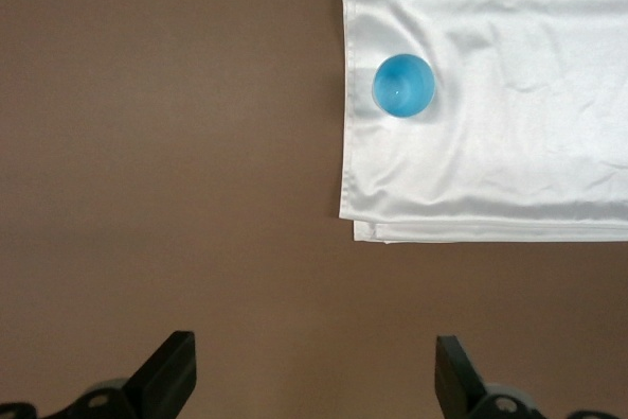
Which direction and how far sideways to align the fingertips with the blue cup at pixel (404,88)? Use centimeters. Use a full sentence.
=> To line the gripper up with the blue cup at pixel (404,88), it needs to move 8.3 centimeters right.
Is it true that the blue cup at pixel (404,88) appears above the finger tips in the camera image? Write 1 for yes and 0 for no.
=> 1.
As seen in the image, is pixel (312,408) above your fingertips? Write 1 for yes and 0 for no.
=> 0.
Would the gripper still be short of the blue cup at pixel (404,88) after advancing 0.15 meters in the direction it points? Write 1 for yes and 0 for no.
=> 1
